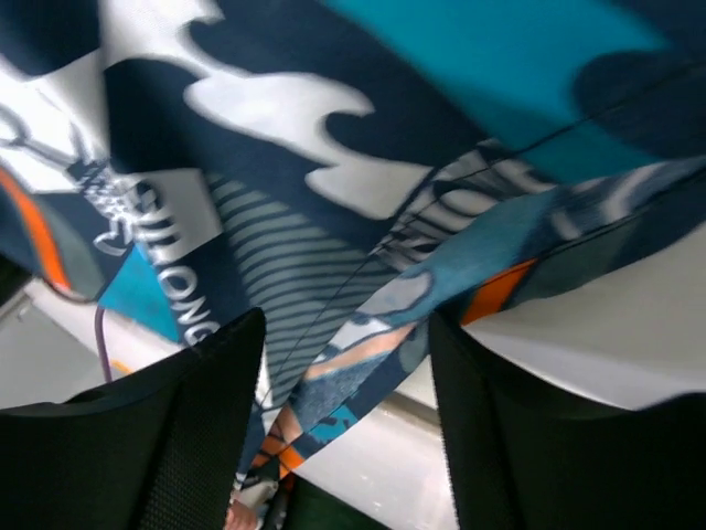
What distance separates pixel column 481, row 178 from the camera?
=> 97 mm.
Say which is more distant from the camera: pixel column 182, row 131 or pixel column 514, row 19.
=> The more distant is pixel column 182, row 131.
If I'm looking through this camera, how far away is pixel column 202, row 115?
=> 111 mm or so.
Determine whether pixel column 531, row 75 is positioned at a distance of less than 41 mm from the camera. True or false?
=> false
Which object, pixel column 392, row 49 or pixel column 449, row 284, has more distance to the camera?
=> Looks like pixel column 449, row 284.
